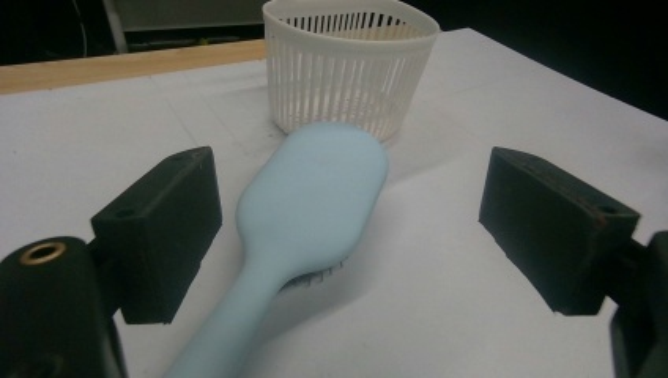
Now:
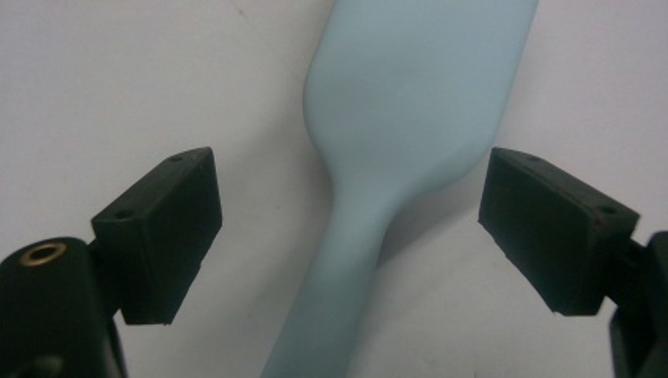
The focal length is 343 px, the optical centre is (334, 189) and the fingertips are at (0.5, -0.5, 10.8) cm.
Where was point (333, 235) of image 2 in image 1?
[235, 288]
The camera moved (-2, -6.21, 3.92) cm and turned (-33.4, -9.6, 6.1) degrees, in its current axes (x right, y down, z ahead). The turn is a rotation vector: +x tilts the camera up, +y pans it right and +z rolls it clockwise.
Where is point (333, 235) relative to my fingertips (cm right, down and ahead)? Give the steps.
In image 1: (235, 288)
Lens distortion: small
With the camera's turn undone = (235, 288) rotated by (33.4, 9.6, -6.1) degrees = (296, 89)
Shift in y = 89 − 235 = -146 px
Pixels from centre = 89 − 189 = -100 px
Depth = (focal length × move down − pixels from centre × move ahead) ÷ shift = (343 × (-6.21) − (-100) × 3.92) ÷ (-146) = (-2130.03 − (-392)) ÷ (-146) = -1738.03 ÷ (-146) = 11.9 cm
Right of the camera = (x − centre x) × depth ÷ focal length = (333 − 334) × 11.9 ÷ 343 = 0.0 cm
Down from the camera = (y − centre y) × depth ÷ focal length = (235 − 189) × 11.9 ÷ 343 = 1.6 cm
From the fingertips = (right, down, depth) − fingertips = (0.0, 1.6, 11.9) − (0.5, -0.5, 10.8) = (-0.5, 2.1, 1.1) cm
Is that point where the fingertips would close? no
